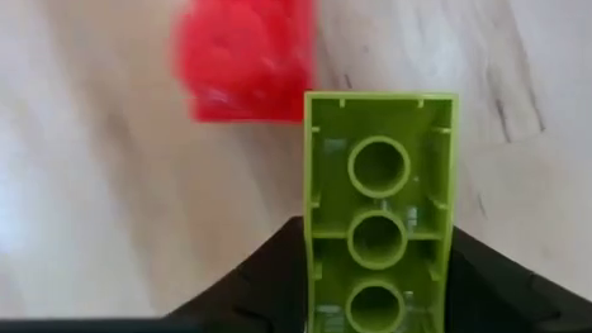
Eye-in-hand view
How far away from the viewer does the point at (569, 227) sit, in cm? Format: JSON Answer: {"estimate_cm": 11.5}
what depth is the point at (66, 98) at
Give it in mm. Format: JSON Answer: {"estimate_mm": 132}
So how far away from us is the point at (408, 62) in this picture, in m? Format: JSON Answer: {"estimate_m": 0.117}
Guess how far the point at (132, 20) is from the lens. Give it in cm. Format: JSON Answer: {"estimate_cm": 12.6}
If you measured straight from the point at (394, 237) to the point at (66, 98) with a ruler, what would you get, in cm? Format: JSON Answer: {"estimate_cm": 10.7}
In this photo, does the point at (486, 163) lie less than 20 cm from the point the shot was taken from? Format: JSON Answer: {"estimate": true}
